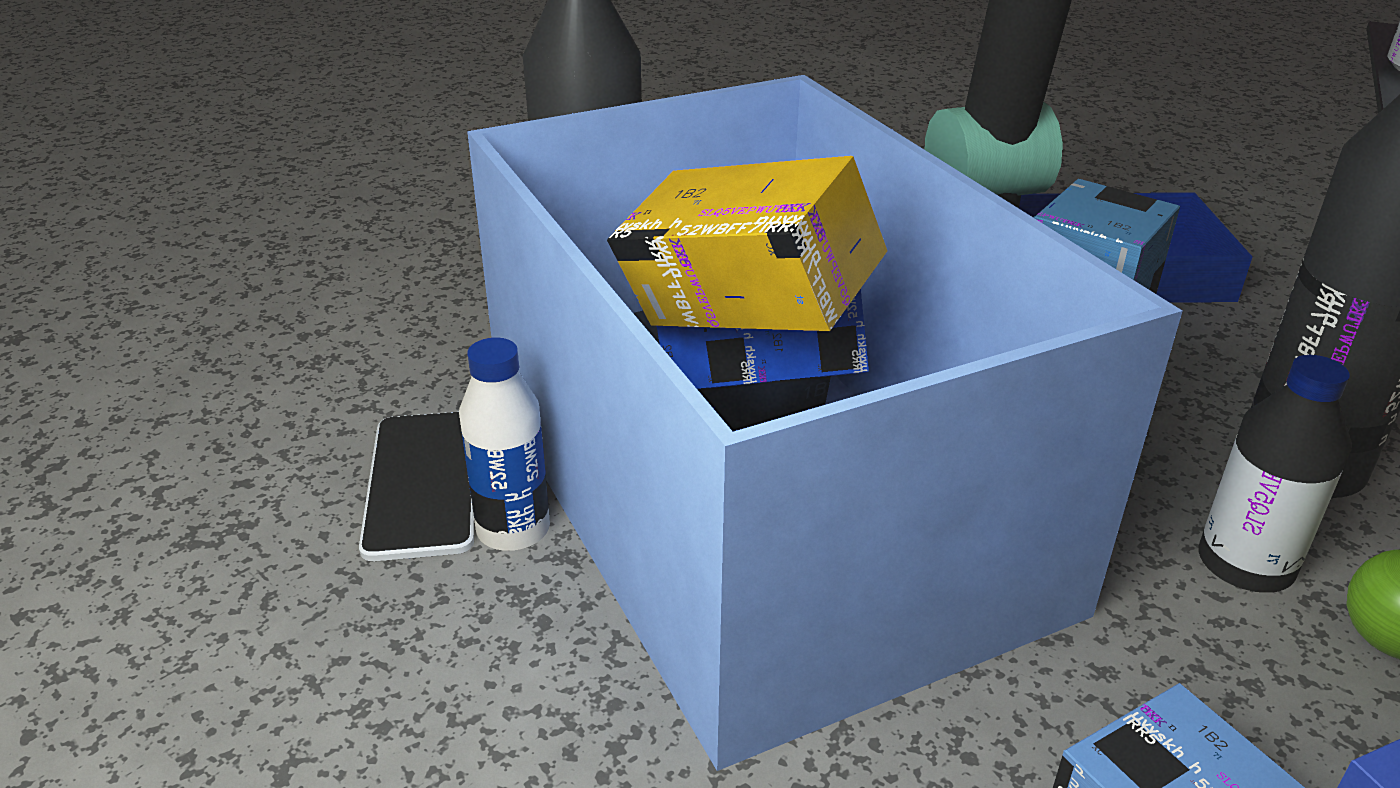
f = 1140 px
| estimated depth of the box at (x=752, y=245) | 61.0 cm |
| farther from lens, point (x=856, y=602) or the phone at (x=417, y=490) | the phone at (x=417, y=490) |
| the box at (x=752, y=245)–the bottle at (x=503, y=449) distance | 20.8 cm |
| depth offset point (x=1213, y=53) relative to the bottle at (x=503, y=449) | 87.1 cm |
